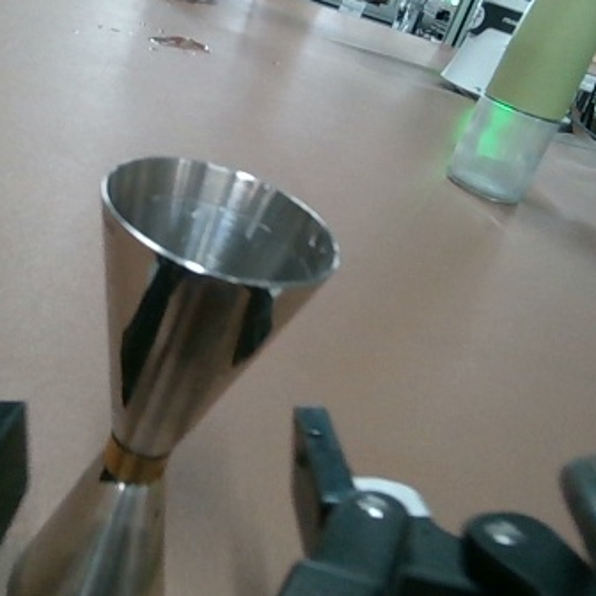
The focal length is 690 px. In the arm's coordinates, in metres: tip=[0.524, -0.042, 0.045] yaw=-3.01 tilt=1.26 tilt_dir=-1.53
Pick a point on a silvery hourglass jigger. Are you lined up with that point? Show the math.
Silvery hourglass jigger: at (181, 350)
Where the gripper would land if it went straight down: (156, 465)
Offset right in the picture ≈ -0.006 m (as if seen from straight overhead; perspective puts the point's pixel right of the landing spot)
Offset up in the picture ≈ -0.019 m (as if seen from straight overhead; perspective puts the point's pixel above the landing spot)
Picture right, in the arm's axes = (cos(yaw), sin(yaw)) = (cos(-3.01), sin(-3.01)) = (-0.991, -0.131)
Picture up, in the arm's axes = (-sin(yaw), cos(yaw)) = (0.131, -0.991)
Move = offset right × picture right + offset up × picture up = -0.006 × (-0.991, -0.131) + (-0.019) × (0.131, -0.991) = (0.003, 0.020) m
Target = tip + move = (0.524, -0.042) + (0.003, 0.020) = (0.527, -0.022) m
Length of the move = √(0.003² + 0.020²) = 0.02022 m
Lined up (within 0.02 m)? 0.02022 ≥ 0.02, so no
